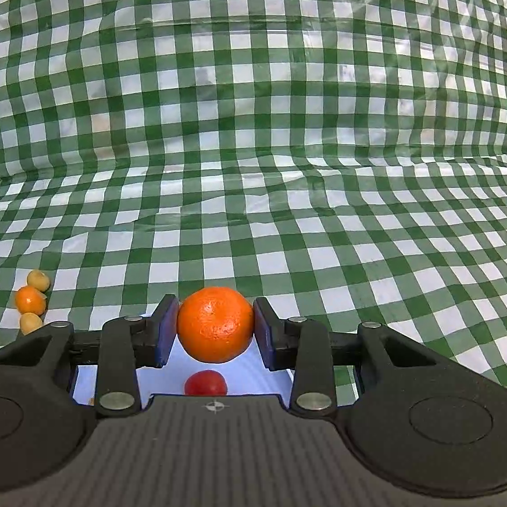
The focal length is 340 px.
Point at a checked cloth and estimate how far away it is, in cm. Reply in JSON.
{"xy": [219, 149], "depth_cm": 58.0}
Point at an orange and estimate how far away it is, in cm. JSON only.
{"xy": [216, 324], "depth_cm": 12.9}
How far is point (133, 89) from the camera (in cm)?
51.9
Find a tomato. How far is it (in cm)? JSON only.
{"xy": [204, 384], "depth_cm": 24.1}
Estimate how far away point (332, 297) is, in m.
0.342
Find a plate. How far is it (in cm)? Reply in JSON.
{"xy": [259, 378], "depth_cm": 26.5}
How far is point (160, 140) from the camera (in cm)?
56.2
